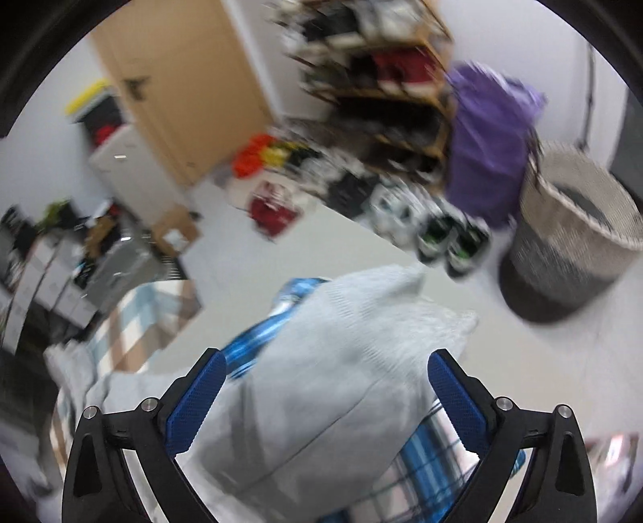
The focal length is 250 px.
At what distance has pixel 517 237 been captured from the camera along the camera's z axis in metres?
0.483

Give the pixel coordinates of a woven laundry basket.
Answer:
(571, 237)

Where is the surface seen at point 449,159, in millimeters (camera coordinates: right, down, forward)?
(412, -405, 709)

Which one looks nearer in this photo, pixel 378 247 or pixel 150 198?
pixel 378 247

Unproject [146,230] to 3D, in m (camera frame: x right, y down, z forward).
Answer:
(-0.957, -0.251, 1.027)

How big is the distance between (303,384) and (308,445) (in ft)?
0.143

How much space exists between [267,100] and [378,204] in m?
1.368

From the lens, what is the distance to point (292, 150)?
1131 millimetres

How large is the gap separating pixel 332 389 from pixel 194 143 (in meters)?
1.760

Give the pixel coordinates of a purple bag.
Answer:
(486,137)

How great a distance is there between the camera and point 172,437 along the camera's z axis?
54 millimetres

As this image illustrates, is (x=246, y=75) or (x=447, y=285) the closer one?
(x=447, y=285)

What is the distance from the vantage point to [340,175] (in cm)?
92.8

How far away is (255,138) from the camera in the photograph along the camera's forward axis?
4.133ft

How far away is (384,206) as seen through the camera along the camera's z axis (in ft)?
2.638

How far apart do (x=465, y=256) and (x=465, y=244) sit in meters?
0.040

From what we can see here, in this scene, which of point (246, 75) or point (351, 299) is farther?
point (246, 75)

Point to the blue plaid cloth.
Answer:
(422, 455)

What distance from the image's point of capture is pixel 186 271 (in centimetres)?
101.4

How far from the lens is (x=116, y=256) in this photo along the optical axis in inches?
31.72
